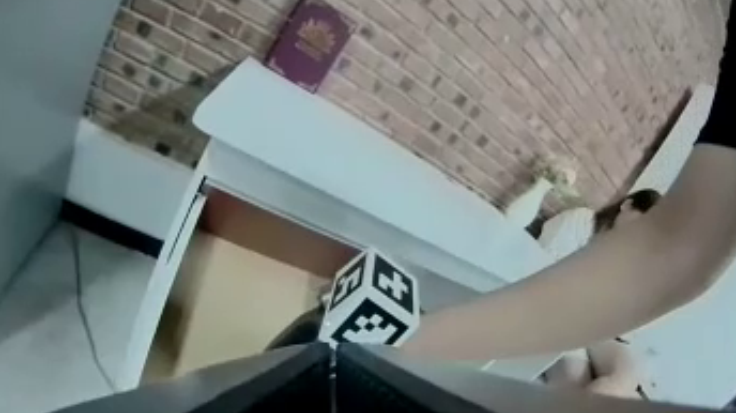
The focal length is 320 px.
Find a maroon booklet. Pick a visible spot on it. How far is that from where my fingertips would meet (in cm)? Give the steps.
Where the fingertips would meet: at (352, 335), depth ≈ 11.0 cm
Maroon booklet: at (315, 39), depth ≈ 81.2 cm
Forward = object depth - fingertip depth = 81.2 - 11.0 = 70.2 cm
Right of the fingertips ≈ -4.6 cm
Down from the fingertips ≈ -44.2 cm
Straight-line distance = √(forward² + right² + down²) = √(70.2² + (-4.6)² + (-44.2)²) = 83.1 cm
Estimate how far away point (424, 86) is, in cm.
97.7
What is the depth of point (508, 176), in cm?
121.3
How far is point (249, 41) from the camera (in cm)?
83.2
